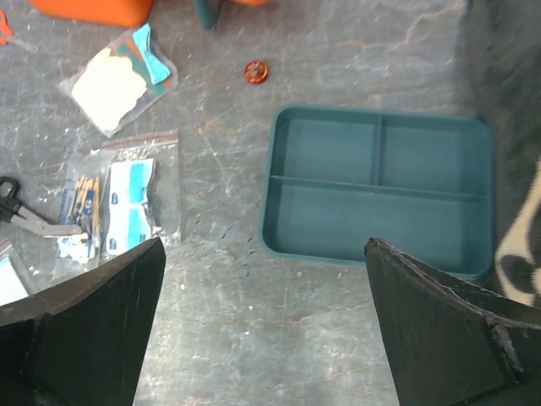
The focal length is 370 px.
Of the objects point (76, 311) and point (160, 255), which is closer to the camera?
point (76, 311)

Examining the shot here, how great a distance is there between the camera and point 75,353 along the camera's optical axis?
8.0 centimetres

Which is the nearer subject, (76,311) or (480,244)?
(76,311)

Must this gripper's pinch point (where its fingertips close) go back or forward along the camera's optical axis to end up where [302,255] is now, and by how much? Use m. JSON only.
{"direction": "forward", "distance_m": 0.188}

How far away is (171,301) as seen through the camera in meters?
0.37

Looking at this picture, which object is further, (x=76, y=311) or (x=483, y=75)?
(x=483, y=75)

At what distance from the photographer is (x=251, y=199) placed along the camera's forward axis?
15.07 inches

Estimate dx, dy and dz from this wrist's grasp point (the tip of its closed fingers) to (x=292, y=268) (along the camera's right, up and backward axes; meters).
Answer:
(0.024, -0.048, -0.215)

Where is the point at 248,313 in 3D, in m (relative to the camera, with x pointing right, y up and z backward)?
(-0.021, -0.109, -0.359)

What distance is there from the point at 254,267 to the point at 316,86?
0.682ft

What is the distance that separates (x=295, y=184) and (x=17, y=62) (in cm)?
37.6

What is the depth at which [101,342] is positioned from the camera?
92 mm

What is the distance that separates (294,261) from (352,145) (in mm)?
136

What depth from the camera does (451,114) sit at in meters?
0.39

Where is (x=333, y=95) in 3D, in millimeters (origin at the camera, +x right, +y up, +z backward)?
(69, 118, -401)

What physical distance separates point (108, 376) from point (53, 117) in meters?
0.41

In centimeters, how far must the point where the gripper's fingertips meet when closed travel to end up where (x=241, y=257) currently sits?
22.6

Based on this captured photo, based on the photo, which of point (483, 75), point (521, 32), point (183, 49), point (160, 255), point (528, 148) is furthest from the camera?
point (183, 49)

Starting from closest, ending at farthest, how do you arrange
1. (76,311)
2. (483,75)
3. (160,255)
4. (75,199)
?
(76,311) → (160,255) → (483,75) → (75,199)

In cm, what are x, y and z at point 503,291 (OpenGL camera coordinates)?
(18.3, -6.9, -28.5)

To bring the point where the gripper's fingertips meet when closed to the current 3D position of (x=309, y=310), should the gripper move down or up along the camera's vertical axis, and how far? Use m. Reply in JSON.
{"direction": "down", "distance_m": 0.088}

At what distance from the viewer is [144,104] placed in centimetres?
41.6

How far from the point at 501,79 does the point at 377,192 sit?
0.14 m

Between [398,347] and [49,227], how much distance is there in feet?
1.26

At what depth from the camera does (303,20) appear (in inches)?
16.66

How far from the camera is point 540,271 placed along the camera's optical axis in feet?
0.79

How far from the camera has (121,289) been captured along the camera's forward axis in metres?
0.10
